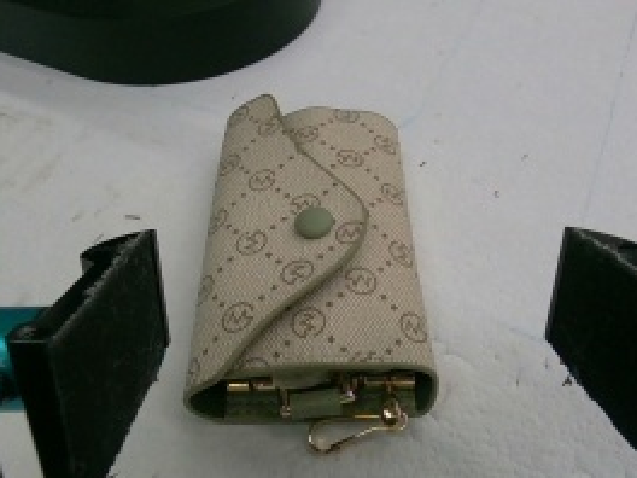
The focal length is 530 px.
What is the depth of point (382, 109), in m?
0.215
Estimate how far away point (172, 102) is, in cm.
22.3
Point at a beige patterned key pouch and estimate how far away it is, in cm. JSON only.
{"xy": [310, 344], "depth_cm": 12.5}
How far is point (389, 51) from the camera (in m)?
0.240
